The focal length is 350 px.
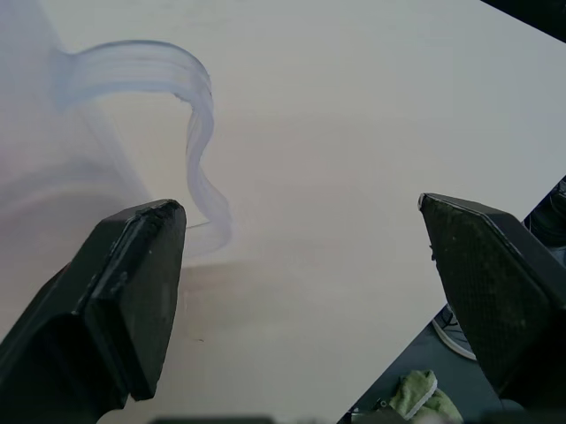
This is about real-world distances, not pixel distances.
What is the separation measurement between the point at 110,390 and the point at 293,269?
91 mm

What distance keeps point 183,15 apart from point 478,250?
0.256m

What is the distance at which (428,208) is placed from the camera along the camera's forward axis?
0.096m

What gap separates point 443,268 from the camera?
0.086 meters

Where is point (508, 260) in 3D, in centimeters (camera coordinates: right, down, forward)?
(4.1, 0.9, 6.4)

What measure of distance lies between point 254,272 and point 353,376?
0.054 metres

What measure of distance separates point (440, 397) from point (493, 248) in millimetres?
897

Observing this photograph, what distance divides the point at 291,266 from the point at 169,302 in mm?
73

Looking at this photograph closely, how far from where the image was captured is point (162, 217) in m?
0.080

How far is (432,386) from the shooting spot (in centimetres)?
79.8

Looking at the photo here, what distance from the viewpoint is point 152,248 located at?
71 mm

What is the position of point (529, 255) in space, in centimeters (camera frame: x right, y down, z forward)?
(4.4, 0.8, 6.3)

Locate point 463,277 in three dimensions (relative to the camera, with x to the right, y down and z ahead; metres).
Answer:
(0.040, 0.015, 0.077)

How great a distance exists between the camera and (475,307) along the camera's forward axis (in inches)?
2.88

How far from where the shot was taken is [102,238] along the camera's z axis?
0.220 feet

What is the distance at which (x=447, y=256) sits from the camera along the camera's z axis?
8.5 cm

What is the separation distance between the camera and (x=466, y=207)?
7.9 centimetres

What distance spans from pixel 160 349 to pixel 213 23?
24.2cm
